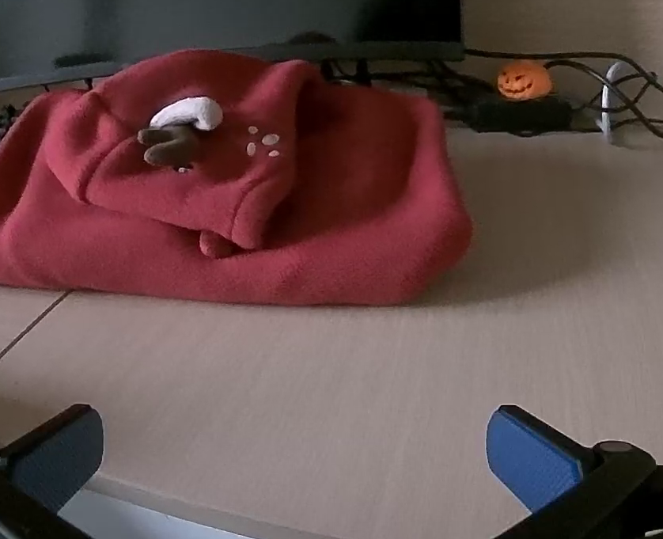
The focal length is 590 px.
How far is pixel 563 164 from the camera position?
53.2 cm

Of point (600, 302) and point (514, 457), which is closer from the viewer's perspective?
point (514, 457)

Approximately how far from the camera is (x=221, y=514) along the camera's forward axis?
0.767ft

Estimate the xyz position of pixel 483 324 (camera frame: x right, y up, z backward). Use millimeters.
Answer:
(88, -31, -335)

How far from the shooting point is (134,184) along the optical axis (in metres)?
0.35

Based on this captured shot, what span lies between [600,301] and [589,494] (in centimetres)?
29.8

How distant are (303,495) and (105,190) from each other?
0.22m

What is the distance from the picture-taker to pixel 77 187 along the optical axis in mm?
355

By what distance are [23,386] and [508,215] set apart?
1.191 feet

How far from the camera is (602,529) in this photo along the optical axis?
69 mm

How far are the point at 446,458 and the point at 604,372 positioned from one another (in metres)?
0.10

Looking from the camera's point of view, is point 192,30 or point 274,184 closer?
point 274,184

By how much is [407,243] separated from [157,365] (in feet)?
0.52

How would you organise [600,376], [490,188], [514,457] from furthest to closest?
[490,188]
[600,376]
[514,457]

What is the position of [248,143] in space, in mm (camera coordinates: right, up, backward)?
(-52, 79, -366)

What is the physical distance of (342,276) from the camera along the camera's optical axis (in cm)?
34.3

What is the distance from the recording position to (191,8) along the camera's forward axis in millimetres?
568

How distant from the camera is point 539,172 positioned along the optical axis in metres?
0.51

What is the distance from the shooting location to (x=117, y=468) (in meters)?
0.26

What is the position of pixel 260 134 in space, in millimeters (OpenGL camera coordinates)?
(-45, 86, -372)

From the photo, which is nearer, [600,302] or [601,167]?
[600,302]

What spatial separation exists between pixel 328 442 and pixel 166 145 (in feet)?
0.65

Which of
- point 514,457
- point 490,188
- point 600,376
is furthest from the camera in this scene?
point 490,188
